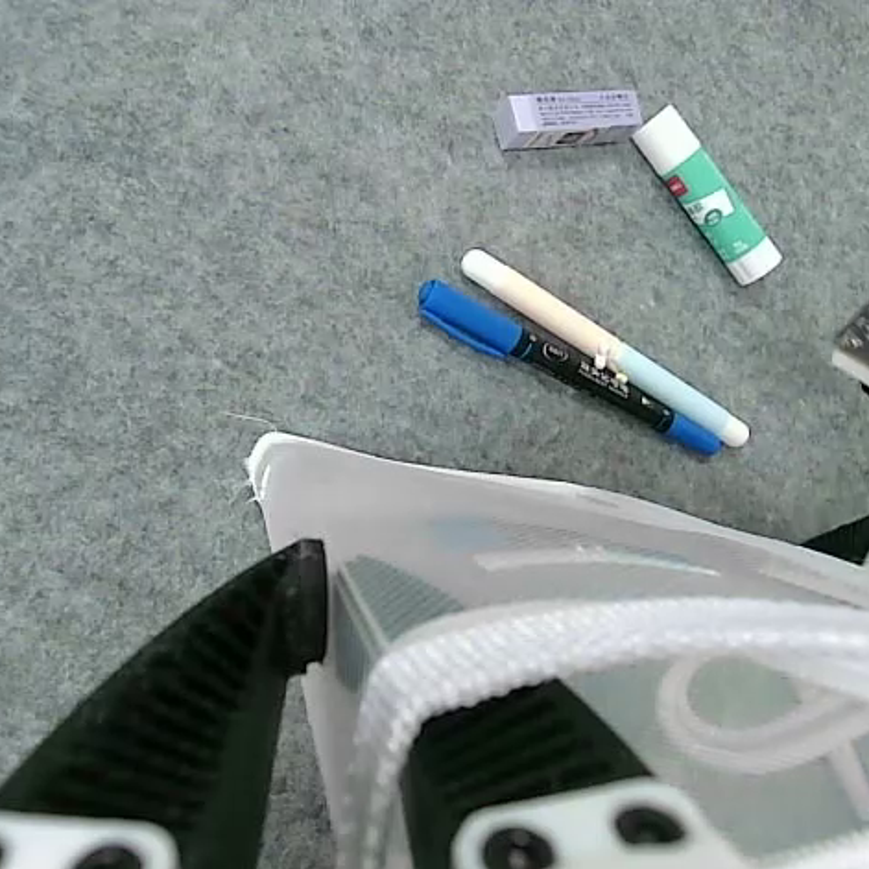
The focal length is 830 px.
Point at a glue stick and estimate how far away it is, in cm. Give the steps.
Pixel: (668, 142)
Edges: (651, 120), (763, 273)
Size in pixels = √((763 − 651)² + (273 − 120)²) = 190 px
True size ≈ 7.5 cm
Depth = focal length × true size / size in pixels = 830 × 7.5 / 190 = 32.8 cm
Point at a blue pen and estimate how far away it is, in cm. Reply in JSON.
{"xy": [491, 333], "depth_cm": 29.4}
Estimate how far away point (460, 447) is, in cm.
29.3
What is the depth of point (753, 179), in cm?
34.3
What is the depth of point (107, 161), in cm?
26.1
